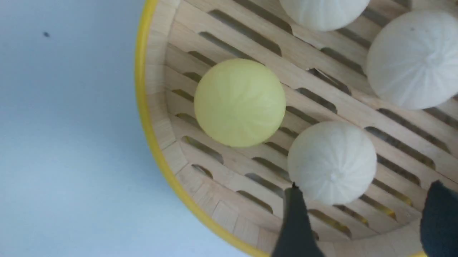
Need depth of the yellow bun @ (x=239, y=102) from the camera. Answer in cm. 18.4 cm
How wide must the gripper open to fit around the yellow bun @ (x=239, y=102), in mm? 55 mm
